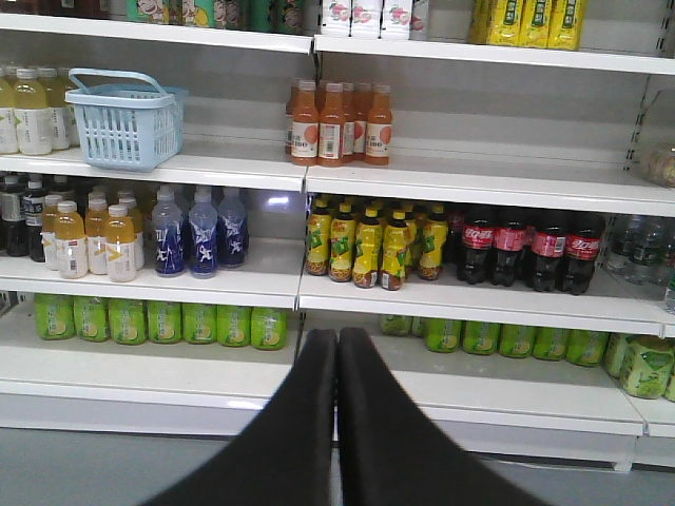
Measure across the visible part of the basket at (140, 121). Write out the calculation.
Real size ~ 25.0 cm
Edge pixels: (73, 117), (183, 124)
Size in pixels = sqrt((183 - 73)**2 + (124 - 117)**2) = 110 px
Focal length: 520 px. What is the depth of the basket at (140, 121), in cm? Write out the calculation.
Depth = focal length * real size / size in pixels = 520 * 25.0 / 110 = 118.2 cm
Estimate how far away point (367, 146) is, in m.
1.337
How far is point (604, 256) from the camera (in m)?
1.576
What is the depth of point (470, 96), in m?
1.433
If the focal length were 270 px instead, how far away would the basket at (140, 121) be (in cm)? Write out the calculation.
Depth = focal length * real size / size in pixels = 270 * 25.0 / 110 = 61.4 cm
